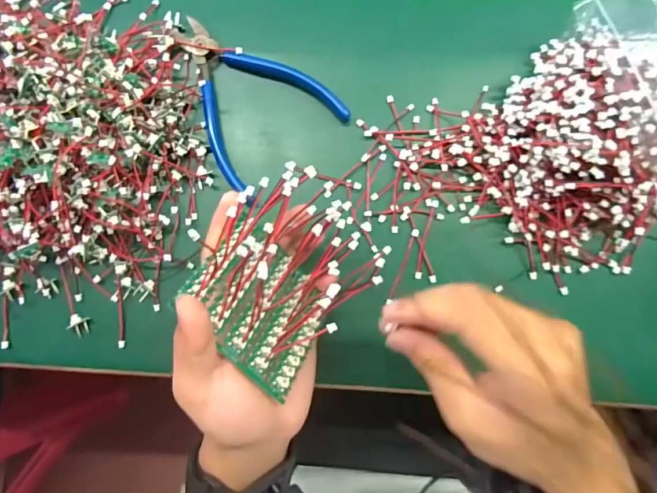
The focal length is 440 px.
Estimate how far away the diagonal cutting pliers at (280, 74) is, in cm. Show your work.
Opposite edges: (186, 18), (349, 121)
Physical size across the line of sight ≈ 14.6 cm
Apparent size = √((349 - 186)² + (121 - 18)²) = 193 px
Depth = focal length × physical size / apparent size = 440 × 14.6 / 193 = 33.3 cm
